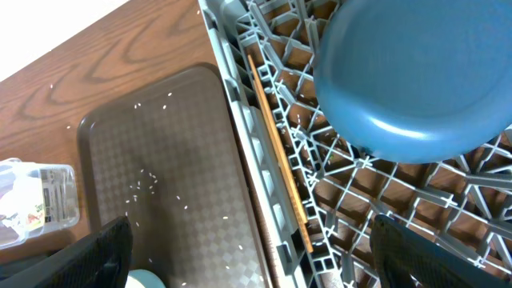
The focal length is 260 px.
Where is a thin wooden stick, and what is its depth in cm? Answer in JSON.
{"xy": [299, 212], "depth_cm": 32.4}
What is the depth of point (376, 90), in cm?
23.6
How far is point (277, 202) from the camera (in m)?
0.29
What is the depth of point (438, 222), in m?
0.30
